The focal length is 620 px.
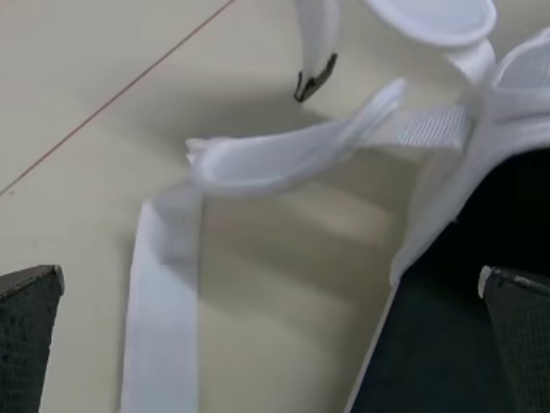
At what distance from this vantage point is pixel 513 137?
0.445 feet

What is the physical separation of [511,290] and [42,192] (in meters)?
0.217

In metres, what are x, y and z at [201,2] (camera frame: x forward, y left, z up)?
(0.355, 0.042, 0.116)

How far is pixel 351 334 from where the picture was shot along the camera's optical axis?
186 millimetres

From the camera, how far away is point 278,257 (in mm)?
212

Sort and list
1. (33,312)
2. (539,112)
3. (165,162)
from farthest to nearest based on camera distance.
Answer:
(165,162) → (539,112) → (33,312)

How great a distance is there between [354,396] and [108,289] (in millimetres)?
102

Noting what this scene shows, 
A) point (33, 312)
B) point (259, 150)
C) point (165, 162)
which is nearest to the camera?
point (33, 312)

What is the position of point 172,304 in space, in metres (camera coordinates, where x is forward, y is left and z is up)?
(0.207, 0.035, -0.034)

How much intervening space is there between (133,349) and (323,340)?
0.062 meters

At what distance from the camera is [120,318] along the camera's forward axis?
8.15 inches

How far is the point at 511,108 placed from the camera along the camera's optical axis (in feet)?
0.465

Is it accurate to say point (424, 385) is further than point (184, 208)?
No

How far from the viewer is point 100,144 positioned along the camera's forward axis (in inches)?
11.01

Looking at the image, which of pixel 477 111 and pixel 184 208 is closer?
pixel 477 111

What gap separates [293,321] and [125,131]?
13.7 centimetres

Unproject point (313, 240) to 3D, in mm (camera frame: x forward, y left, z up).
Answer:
(215, -13, -12)

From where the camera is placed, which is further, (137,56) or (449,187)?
(137,56)

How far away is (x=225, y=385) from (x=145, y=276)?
2.14 inches

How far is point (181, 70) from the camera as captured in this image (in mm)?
309

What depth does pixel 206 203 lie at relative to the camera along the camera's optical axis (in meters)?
0.237

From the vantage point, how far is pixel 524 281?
0.306ft

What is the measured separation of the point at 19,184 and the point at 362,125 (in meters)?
0.173
